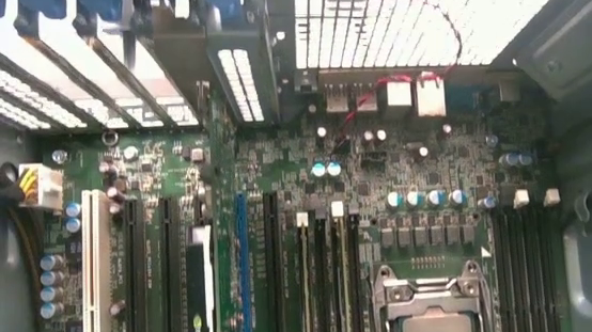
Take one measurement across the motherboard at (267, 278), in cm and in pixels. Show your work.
Real size ≈ 29.5 cm
Endpoints: (45, 302), (532, 251)
Apparent size = √((532 - 45)² + (302 - 251)²) = 490 px
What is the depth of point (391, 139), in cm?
27.2
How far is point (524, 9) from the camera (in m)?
0.189
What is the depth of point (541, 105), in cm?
28.4
